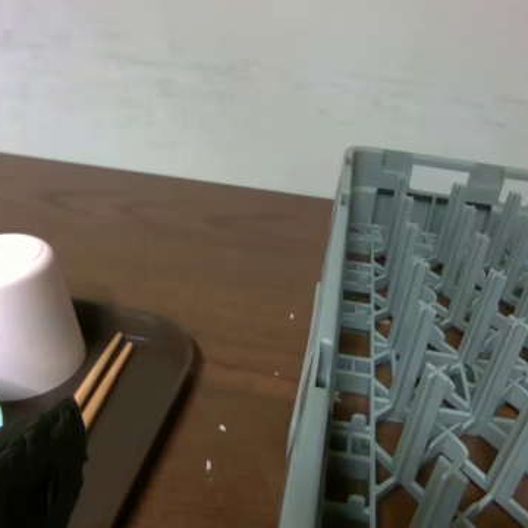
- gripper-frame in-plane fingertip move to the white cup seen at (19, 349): 16.8 centimeters left, 9.1 centimeters down
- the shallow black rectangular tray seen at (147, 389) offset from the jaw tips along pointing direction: 17.5 centimeters
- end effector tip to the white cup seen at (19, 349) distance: 24.8 centimeters
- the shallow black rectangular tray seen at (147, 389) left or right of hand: Left
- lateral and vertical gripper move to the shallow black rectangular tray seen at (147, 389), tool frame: 10.3 centimeters left, 13.4 centimeters down
